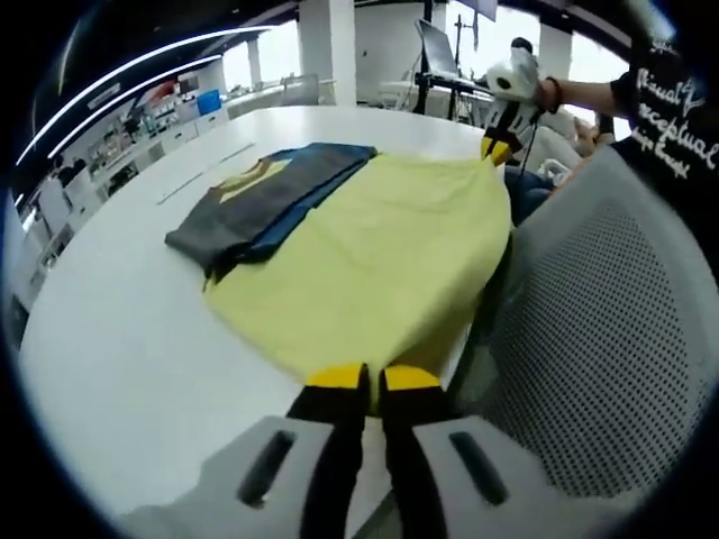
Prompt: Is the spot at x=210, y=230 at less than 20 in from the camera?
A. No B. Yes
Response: B

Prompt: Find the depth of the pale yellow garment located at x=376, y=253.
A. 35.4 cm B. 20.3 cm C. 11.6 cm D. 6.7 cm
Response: B

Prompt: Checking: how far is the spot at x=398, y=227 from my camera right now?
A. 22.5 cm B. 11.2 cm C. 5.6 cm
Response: A

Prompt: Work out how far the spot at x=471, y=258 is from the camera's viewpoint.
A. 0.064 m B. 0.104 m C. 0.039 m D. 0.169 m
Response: D

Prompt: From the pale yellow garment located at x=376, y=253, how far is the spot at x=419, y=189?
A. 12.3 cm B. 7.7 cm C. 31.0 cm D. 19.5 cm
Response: A

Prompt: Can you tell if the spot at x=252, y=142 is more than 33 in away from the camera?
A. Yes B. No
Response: B

